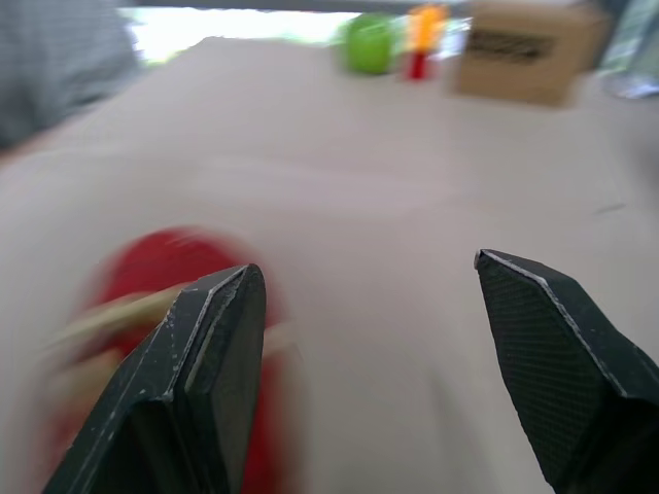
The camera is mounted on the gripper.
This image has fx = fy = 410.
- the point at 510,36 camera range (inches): 15.1
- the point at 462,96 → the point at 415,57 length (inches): 2.6
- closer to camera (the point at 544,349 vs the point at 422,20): point at 544,349
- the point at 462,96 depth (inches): 17.0
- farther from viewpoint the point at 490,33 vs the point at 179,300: point at 490,33
